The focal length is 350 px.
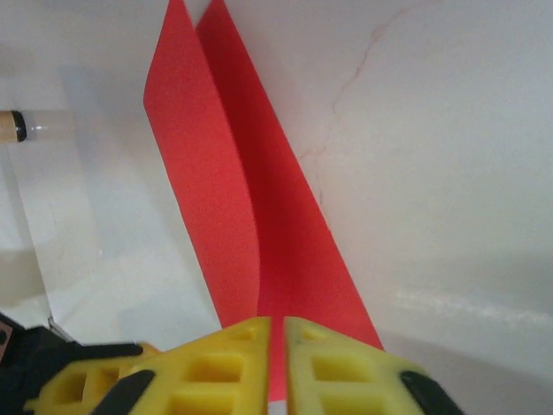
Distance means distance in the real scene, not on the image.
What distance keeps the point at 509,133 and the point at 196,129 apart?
14.2 cm

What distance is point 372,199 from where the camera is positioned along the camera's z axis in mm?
129

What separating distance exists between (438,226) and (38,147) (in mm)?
504

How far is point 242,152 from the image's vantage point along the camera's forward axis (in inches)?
6.62

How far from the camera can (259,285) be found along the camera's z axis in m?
0.175

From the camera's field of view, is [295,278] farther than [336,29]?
Yes

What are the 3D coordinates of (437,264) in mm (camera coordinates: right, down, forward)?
(54, 19, 117)

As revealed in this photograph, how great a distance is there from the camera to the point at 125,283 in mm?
332

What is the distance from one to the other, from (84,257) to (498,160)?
432 mm

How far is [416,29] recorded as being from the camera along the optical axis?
0.106 metres

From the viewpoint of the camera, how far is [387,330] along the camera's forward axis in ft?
0.448

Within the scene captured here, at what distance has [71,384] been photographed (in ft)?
0.417

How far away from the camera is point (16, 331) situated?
157 mm

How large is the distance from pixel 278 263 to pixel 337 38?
99 millimetres

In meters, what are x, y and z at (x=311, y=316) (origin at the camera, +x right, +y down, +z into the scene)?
(0.016, 0.049, 0.158)

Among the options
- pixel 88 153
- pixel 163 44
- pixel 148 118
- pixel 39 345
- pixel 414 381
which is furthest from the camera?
pixel 88 153

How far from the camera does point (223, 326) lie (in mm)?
213

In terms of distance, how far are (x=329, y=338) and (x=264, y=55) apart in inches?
4.73

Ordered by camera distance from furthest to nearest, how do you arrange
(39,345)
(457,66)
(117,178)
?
1. (117,178)
2. (39,345)
3. (457,66)

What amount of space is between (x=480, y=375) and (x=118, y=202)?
283mm

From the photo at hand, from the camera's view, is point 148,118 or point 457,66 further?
point 148,118

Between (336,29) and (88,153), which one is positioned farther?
(88,153)

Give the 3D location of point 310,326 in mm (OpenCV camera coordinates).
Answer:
(8, 29, 84)
